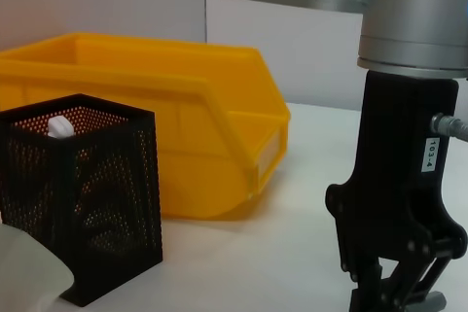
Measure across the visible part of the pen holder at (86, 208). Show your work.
Physical size ≈ 13.7 cm
Edge pixels: (65, 97), (100, 297)
Size in the image = √((100 − 65)² + (297 − 97)²) = 203 px
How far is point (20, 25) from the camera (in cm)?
51.3
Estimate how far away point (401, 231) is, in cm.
29.2
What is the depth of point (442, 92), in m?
0.27
